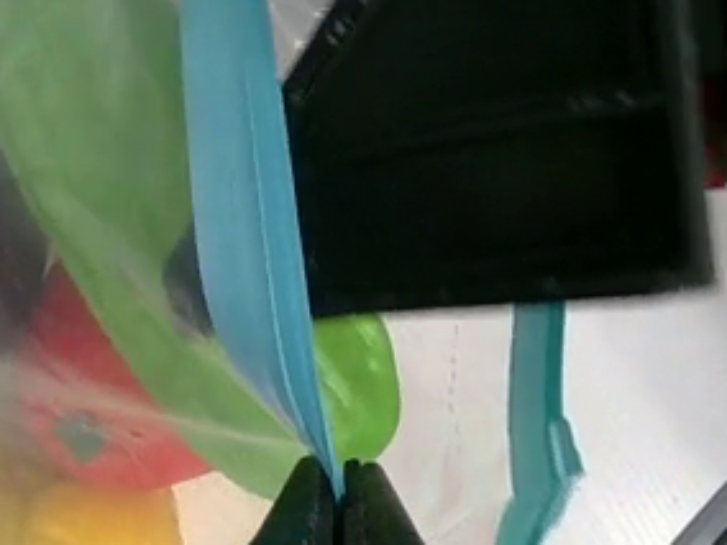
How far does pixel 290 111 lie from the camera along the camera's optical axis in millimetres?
145

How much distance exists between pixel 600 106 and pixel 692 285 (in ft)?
0.086

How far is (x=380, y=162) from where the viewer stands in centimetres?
14.2

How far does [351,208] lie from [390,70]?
0.79 inches

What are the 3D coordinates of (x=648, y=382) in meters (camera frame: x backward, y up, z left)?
(-0.405, -0.045, -0.116)

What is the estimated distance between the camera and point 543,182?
0.136 metres

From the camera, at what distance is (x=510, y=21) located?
0.435 ft

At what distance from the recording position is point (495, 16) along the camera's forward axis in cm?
13.3

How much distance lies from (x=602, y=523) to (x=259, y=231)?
0.305 metres

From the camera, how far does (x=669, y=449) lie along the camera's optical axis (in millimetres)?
412

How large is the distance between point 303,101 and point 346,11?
14 mm

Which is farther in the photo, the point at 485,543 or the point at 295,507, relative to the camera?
the point at 485,543

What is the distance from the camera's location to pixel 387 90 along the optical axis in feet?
0.457

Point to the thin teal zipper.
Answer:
(234,116)

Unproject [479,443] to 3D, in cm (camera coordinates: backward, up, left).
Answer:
(-36.9, -6.4, -4.3)

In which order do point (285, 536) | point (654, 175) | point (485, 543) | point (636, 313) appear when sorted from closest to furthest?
point (285, 536) → point (654, 175) → point (485, 543) → point (636, 313)

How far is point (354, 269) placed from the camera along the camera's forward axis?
147 millimetres
